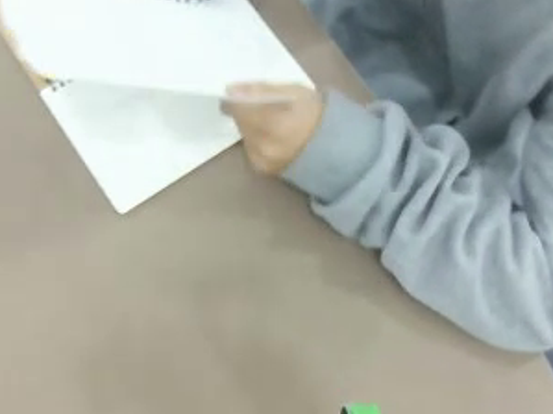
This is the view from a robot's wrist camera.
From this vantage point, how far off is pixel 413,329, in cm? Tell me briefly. The depth of pixel 413,329 is 55.9 cm.
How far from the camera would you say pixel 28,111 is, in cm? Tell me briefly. Pixel 28,111 lies at roughly 57.6 cm from the camera.
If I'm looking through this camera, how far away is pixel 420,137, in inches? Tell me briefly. From the viewpoint of this photo, pixel 420,137 is 21.6 in away.
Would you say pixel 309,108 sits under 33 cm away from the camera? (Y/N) N
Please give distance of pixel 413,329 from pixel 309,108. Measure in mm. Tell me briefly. The segment joining pixel 413,329 and pixel 309,108 has a length of 207 mm.
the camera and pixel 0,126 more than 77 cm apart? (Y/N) N
